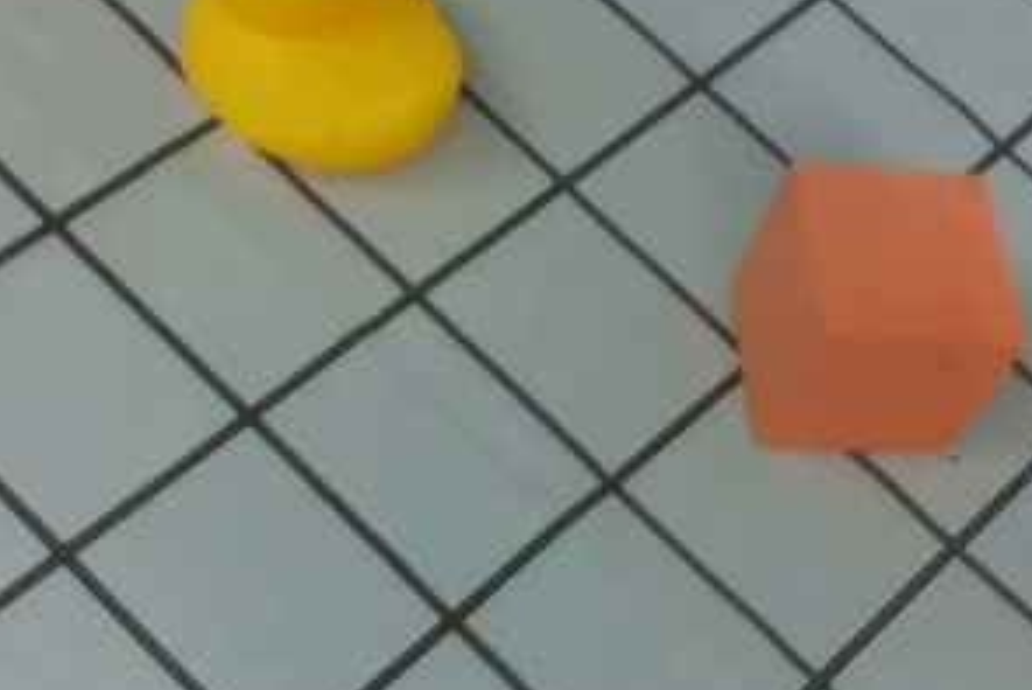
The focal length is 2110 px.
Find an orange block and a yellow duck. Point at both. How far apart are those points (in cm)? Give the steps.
Orange block: at (876, 299), depth ~ 35.2 cm
Yellow duck: at (316, 43), depth ~ 36.6 cm
Gap in the image plane ~ 10.5 cm
Depth gap = 36.6 - 35.2 = 1.4 cm
Total distance = sqrt(gap in the image plane**2 + depth gap**2) = sqrt(10.5**2 + 1.4**2) = 10.6 cm
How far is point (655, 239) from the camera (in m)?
0.395
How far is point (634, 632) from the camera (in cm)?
35.3
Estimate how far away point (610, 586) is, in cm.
35.6
